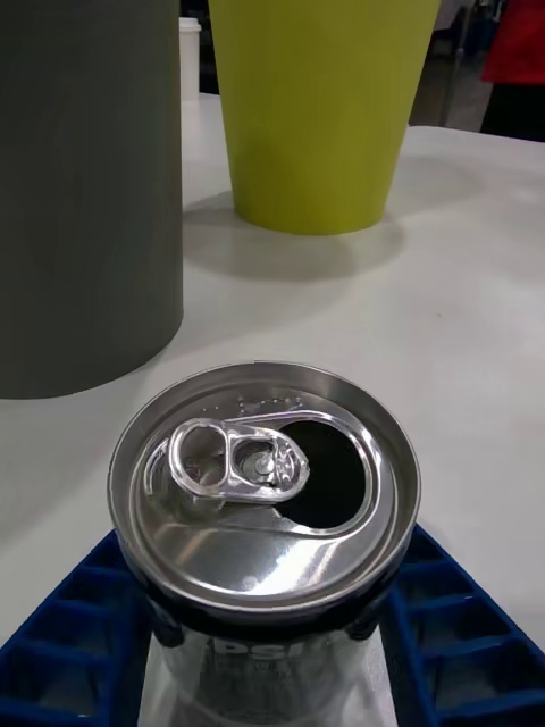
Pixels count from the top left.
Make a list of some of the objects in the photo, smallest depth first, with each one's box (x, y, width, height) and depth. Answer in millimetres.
- dark gray cylinder: [0, 0, 183, 398], 192 mm
- yellow-green cup: [209, 0, 229, 234], 336 mm
- white paper cup: [179, 17, 22, 85], 938 mm

